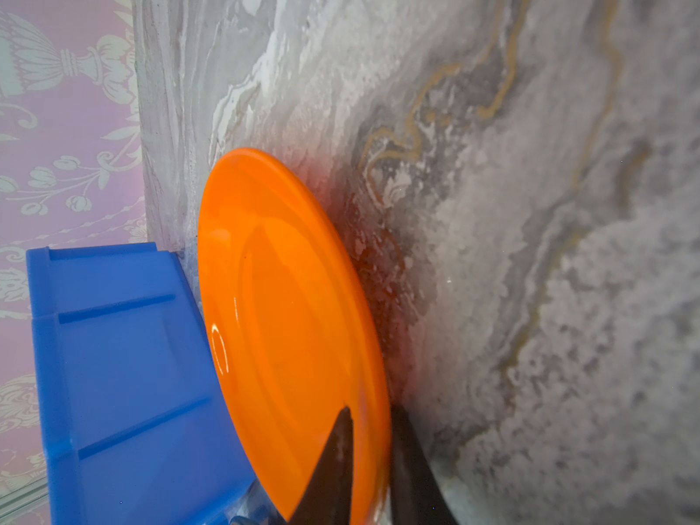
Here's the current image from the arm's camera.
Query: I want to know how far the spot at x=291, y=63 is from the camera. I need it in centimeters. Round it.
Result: 11
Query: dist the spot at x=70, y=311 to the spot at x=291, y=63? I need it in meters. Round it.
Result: 0.23
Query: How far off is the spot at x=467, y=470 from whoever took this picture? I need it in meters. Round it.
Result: 0.08
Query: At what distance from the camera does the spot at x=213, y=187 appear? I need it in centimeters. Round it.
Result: 14
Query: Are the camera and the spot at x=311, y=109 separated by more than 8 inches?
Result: no
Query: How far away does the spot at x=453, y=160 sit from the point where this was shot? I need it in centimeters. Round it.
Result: 7
